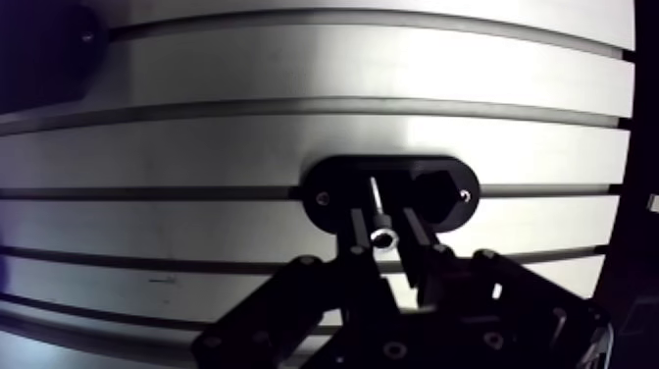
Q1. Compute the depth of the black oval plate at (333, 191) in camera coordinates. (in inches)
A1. 8.1

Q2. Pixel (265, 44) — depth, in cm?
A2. 19.3

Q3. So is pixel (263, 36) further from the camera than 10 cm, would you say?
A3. Yep

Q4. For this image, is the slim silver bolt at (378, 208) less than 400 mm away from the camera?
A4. Yep

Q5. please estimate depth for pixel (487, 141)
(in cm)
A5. 20.8

